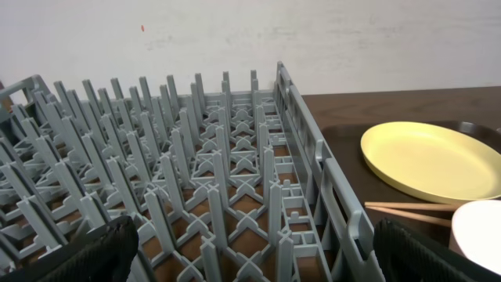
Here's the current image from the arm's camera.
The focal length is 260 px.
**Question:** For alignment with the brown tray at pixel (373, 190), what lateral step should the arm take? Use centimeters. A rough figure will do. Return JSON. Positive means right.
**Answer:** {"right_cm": 16}

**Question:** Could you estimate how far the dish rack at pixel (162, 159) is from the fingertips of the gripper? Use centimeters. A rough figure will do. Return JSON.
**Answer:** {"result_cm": 19}

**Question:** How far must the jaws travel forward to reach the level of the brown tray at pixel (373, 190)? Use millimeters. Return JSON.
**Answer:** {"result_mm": 197}

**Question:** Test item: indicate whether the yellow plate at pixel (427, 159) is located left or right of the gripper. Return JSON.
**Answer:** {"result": "right"}

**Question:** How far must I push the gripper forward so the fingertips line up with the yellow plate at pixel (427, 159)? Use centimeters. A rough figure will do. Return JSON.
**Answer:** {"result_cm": 26}

